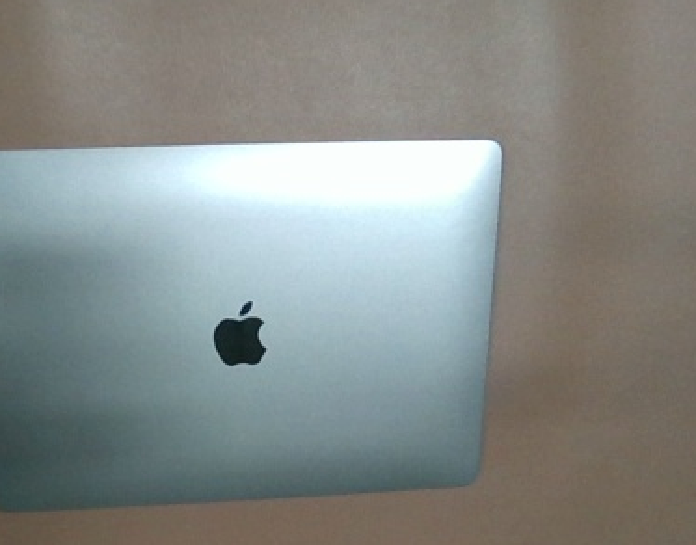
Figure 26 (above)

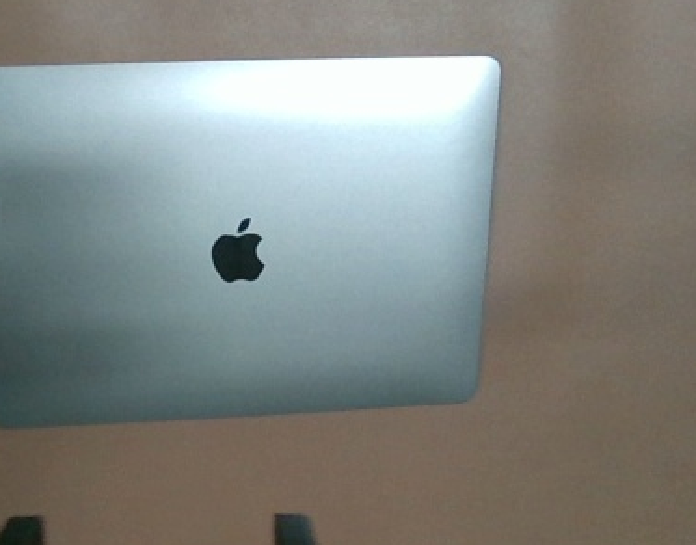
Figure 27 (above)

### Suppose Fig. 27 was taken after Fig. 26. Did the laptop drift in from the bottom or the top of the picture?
the bottom

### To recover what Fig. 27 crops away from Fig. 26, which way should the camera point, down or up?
up

